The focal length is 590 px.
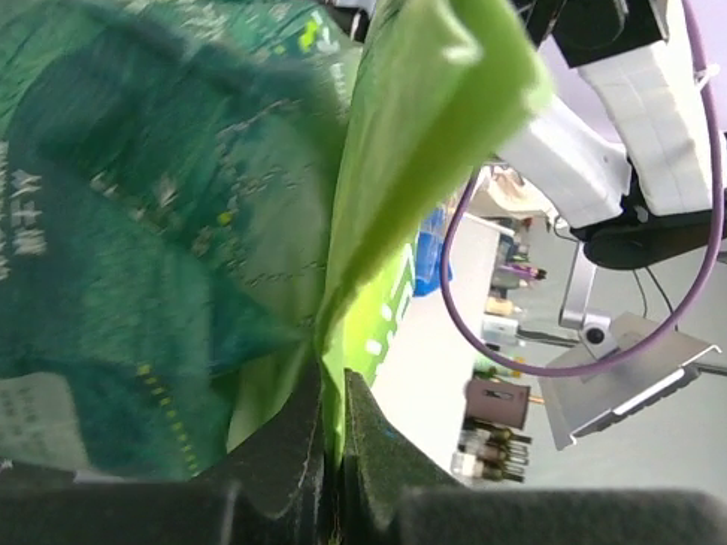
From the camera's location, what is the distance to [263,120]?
0.150m

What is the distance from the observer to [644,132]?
0.436 m

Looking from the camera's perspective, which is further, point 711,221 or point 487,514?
point 711,221

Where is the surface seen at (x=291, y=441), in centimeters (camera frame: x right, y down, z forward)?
(-1.1, 2.7, 9.1)

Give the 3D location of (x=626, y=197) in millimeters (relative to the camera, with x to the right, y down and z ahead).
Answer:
(231, -65, 527)

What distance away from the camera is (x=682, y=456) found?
126.79 inches

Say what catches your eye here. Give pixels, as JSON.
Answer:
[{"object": "light green film", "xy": [427, 109]}]

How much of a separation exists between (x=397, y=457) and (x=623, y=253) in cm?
53.1

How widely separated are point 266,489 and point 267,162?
0.313ft

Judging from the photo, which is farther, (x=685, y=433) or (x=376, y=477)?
(x=685, y=433)

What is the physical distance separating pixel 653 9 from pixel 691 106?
0.346ft

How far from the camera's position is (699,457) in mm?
3215

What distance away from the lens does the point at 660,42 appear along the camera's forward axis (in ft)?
1.177

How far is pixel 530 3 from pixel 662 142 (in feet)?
0.774

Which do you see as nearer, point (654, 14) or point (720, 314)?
point (654, 14)

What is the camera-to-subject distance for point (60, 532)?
3.0cm

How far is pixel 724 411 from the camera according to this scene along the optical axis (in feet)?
10.772

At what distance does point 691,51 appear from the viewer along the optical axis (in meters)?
0.395
